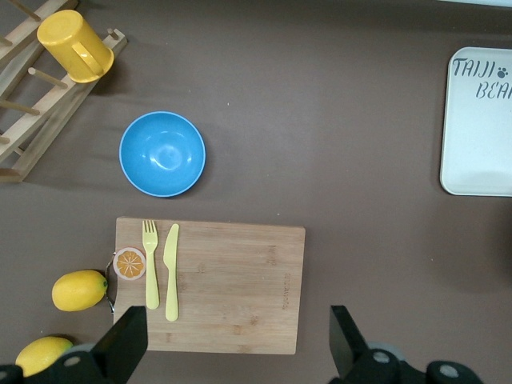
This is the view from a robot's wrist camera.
I want to touch the plate near x=162, y=152. How should I move, in my own frame?
left by 0.153 metres, up by 0.103 metres, forward by 0.371 metres
How far ahead of your fingertips is the orange near x=129, y=263, counting only the way the gripper faces?
around 0.362 metres
Looking at this frame, should the TCP go left to align with the orange near x=129, y=263? Answer yes or no.
yes
